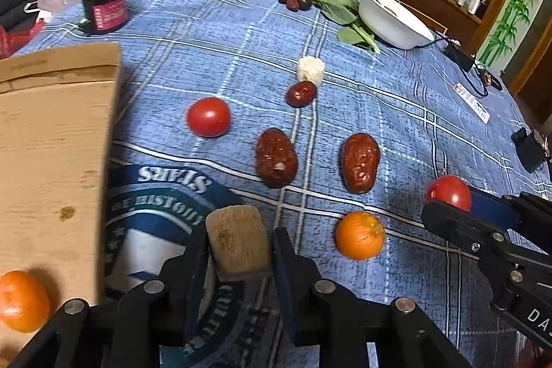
the white bowl or the dark jar nearer to camera
the dark jar
What is the distance between the camera and the small date? Use cm.
22.4 cm
Confirm or deny: the tan root chunk at (237, 241) is wider than 4 cm.
no
Guess how far the white chunk at (311, 68) is from the lens. Use cm.
24.4 cm
Which has the larger depth value, the cardboard box or the tan root chunk at (237, 241)?
the cardboard box
